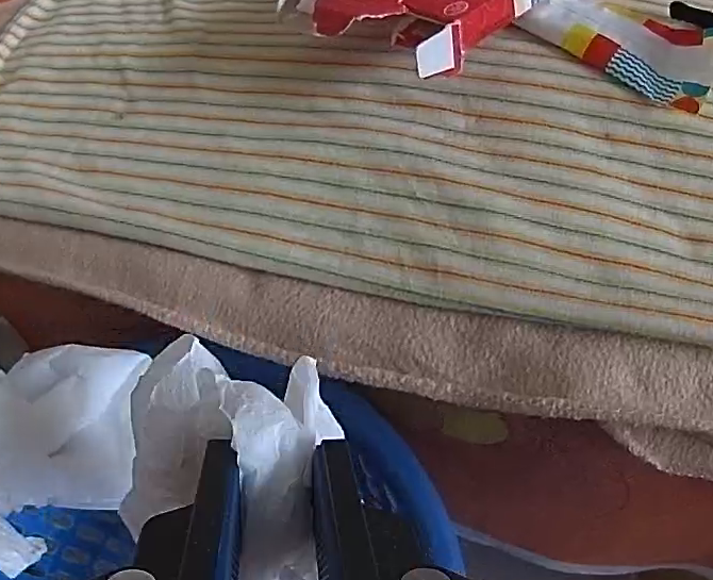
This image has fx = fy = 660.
(1) Give me the range from the camera to the point at column 59, row 329. Report lengths in centimeters.
Solution: 35.5 centimetres
(2) Between the point at column 59, row 329 and the point at column 210, row 519, what's the distance in centimeters?
Solution: 30.8 centimetres
(3) Which has more distance from the camera: the point at column 598, row 500 or the point at column 82, row 109?
Solution: The point at column 82, row 109
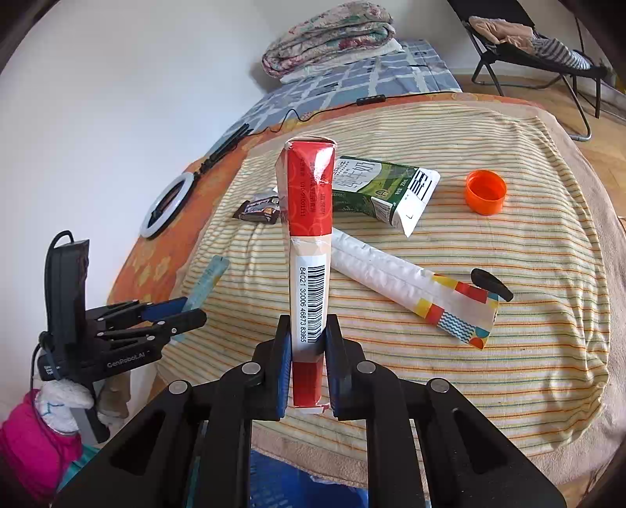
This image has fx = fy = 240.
(4) Give me the range from the camera to the point at column 164, row 257. Report lengths in centimeters.
Solution: 48.2 centimetres
(5) Between the point at column 191, row 86 and the point at column 164, row 257, what's the distance in centimeters?
Solution: 86.9 centimetres
(6) Which has more distance from the camera: the point at column 326, row 219 or the point at column 191, row 86?
Solution: The point at column 191, row 86
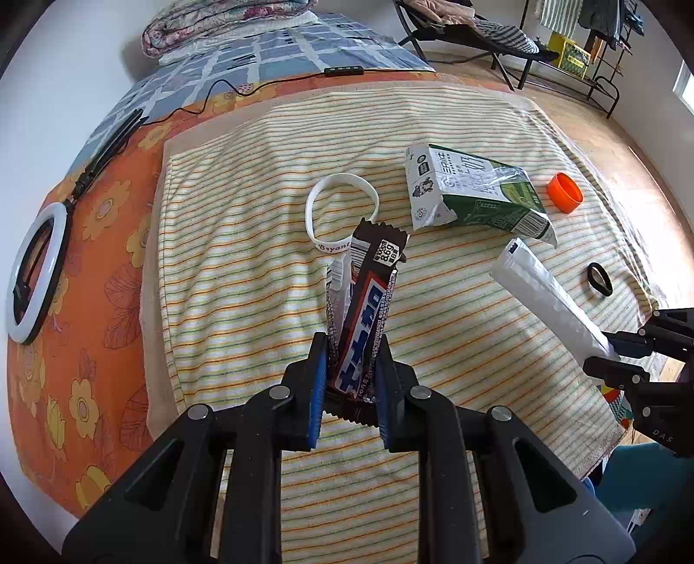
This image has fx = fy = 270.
(7) Give me the range from the camera to the point at column 216, row 375. Report lengths in centimeters.
Solution: 15.3 centimetres
(8) Between the point at column 266, row 383 and the point at column 443, row 169, what's the distance in centimeters?
Solution: 20.4 centimetres
(9) Which has more distance from the camera: the point at column 443, row 169 or the point at column 266, row 383?
Solution: The point at column 443, row 169
